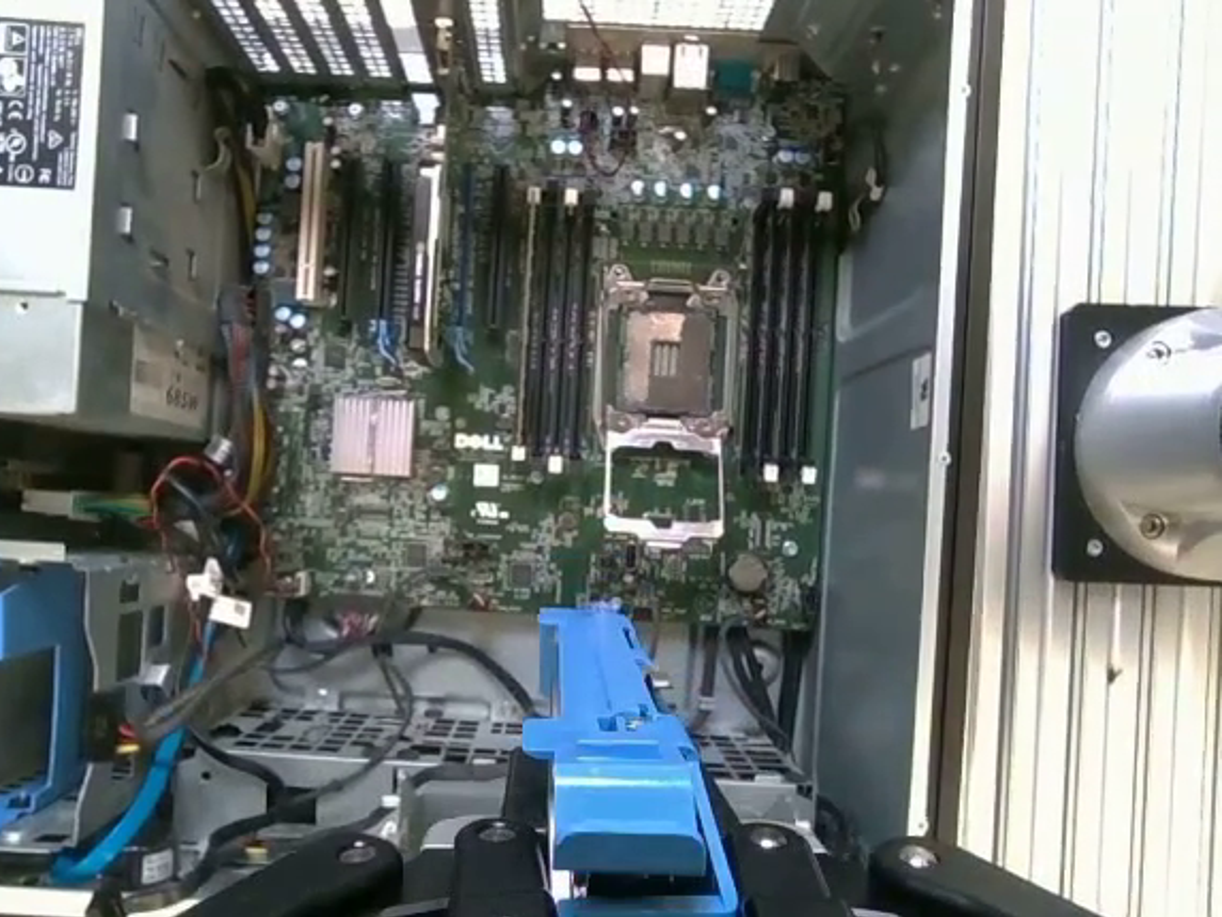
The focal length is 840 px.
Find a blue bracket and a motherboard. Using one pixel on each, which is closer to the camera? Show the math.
Blue bracket: at (24, 617), depth ≈ 34.1 cm
Motherboard: at (547, 308), depth ≈ 45.9 cm
Depths: 34.1 < 45.9
Closer to the camera: blue bracket
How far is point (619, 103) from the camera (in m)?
0.456
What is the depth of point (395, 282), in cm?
46.1
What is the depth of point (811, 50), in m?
0.405
